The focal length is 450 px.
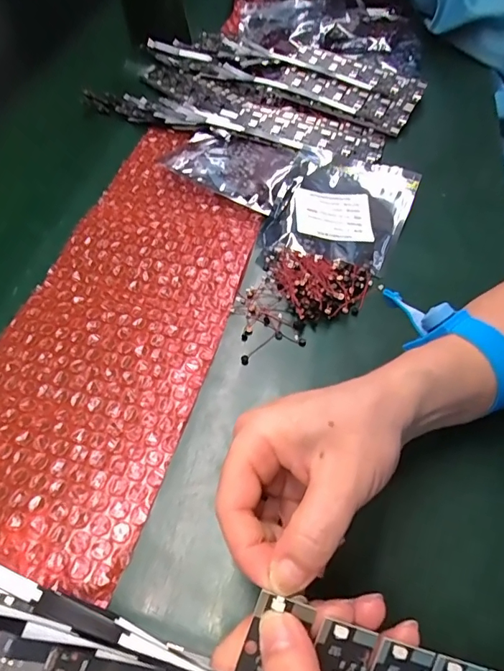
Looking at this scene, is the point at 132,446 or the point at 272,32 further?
the point at 272,32

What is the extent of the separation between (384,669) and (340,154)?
0.361 m

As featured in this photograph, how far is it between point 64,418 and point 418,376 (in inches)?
7.76

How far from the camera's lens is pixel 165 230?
0.351 m

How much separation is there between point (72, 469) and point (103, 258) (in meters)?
0.161

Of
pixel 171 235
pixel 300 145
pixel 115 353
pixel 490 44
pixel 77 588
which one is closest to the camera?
pixel 77 588

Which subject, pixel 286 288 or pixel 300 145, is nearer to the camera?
pixel 286 288

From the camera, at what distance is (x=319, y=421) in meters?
0.169

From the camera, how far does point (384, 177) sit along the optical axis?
359mm

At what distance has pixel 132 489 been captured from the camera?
0.240m

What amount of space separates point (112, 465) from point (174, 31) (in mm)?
480

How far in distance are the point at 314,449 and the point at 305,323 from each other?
14.3cm

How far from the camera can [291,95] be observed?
0.444 meters

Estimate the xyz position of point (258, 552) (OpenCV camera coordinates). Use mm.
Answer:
(2, 76, 157)

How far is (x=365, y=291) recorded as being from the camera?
31.0 cm

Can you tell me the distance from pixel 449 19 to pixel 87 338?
51.2 centimetres

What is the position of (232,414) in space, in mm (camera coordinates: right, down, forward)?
(-12, 47, 267)

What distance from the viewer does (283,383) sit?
0.282 meters

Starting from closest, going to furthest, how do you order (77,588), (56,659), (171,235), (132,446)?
(56,659)
(77,588)
(132,446)
(171,235)

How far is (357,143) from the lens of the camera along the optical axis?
0.400 m

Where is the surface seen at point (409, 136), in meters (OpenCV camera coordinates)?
(0.152, -0.193, 0.435)

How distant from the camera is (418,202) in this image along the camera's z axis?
35.7cm
